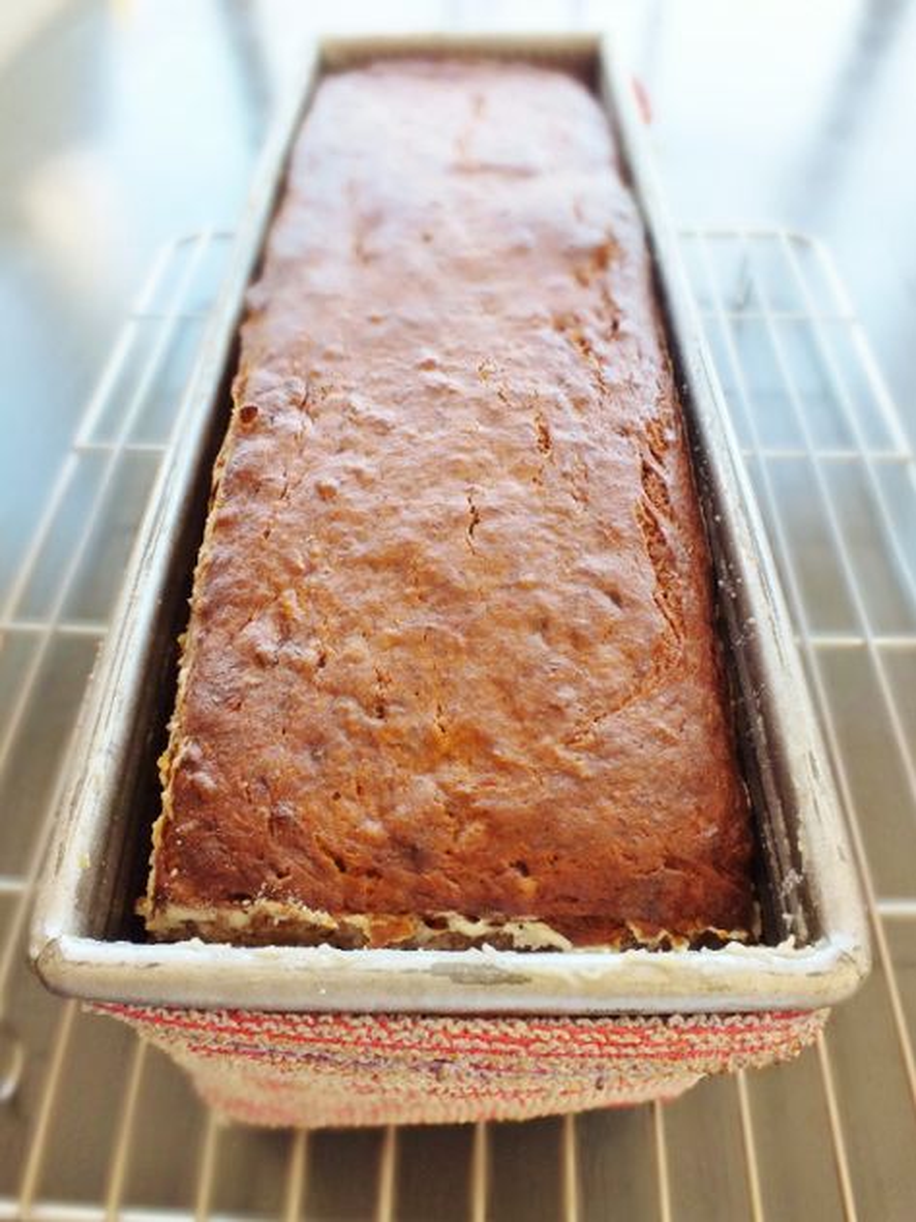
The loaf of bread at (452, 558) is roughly 99 millimeters across.
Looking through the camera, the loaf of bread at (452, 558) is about 259 millimeters away.
